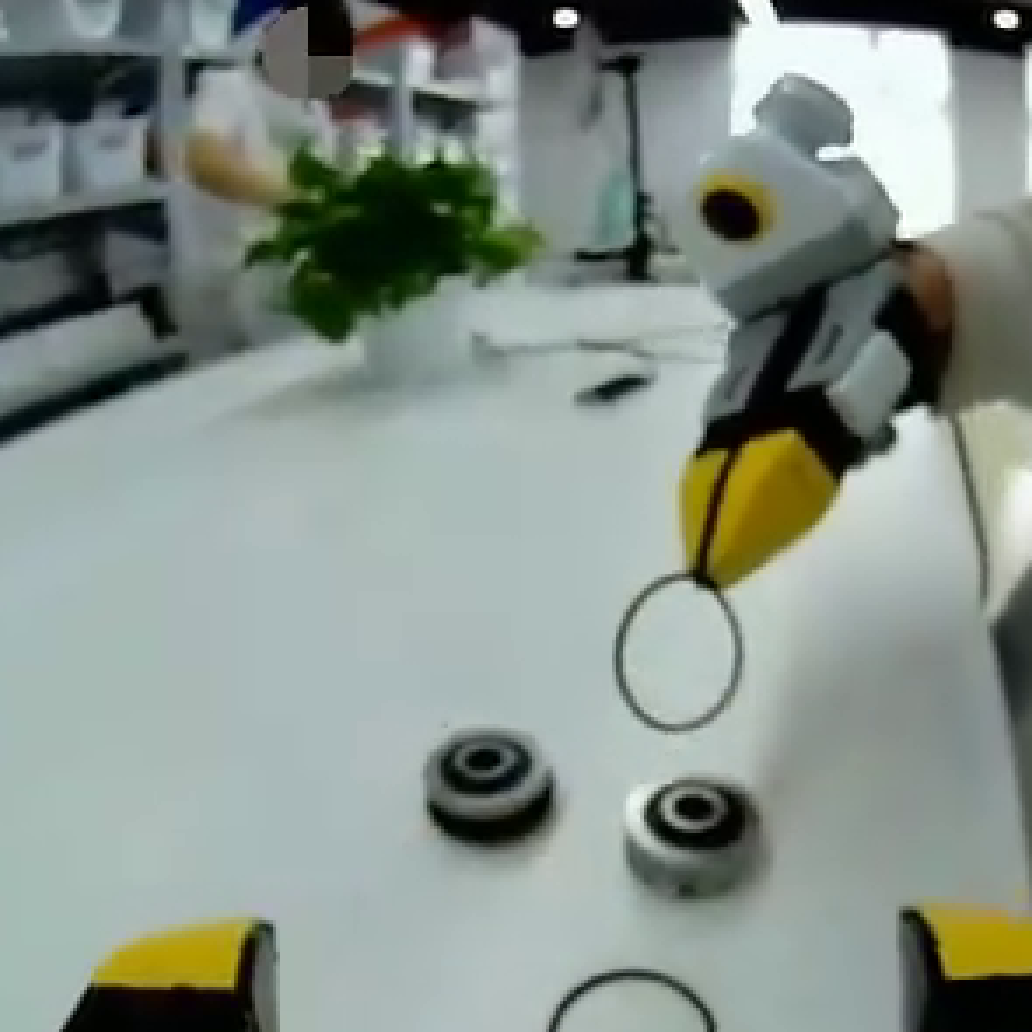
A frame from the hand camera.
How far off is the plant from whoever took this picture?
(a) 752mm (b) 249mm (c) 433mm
(a) 752mm
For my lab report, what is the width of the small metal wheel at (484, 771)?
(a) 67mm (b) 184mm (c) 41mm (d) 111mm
(c) 41mm
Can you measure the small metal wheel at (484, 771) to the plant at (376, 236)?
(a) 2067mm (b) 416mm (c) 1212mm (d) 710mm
(d) 710mm
